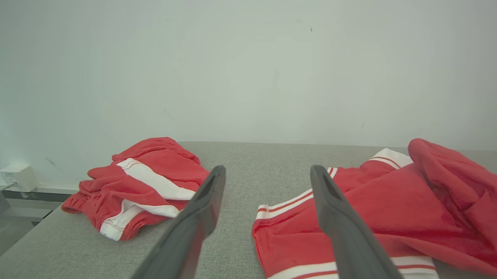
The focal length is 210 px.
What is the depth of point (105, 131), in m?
0.65
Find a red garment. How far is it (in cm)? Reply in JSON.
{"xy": [388, 209], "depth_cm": 24.5}
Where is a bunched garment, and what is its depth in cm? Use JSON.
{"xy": [143, 183], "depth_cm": 24.2}
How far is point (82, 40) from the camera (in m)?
0.53
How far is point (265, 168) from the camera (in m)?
0.36
